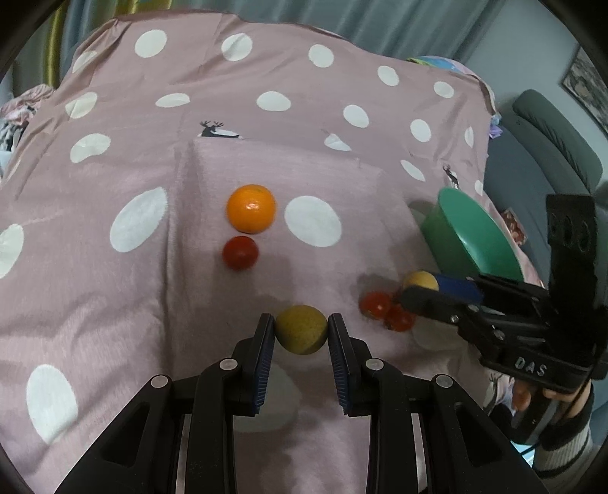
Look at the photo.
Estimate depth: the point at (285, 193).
Roughly 26.7 centimeters.

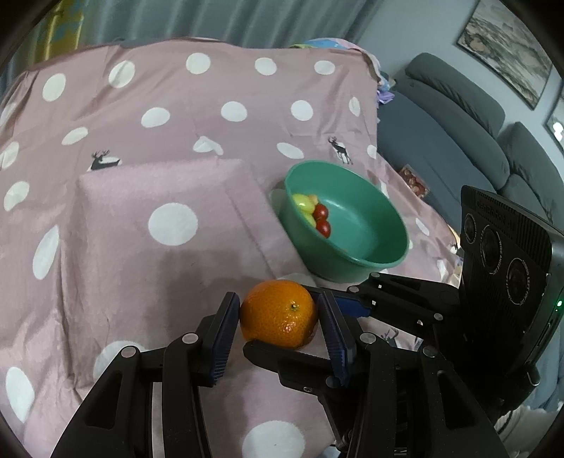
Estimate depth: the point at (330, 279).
Roughly 27.3 centimeters.

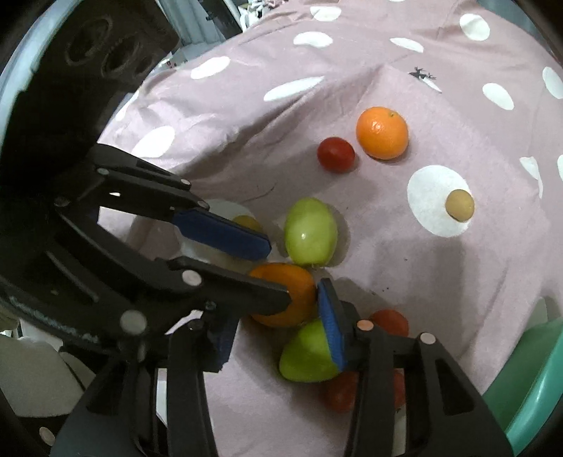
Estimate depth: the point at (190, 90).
Roughly 25.0 centimeters.

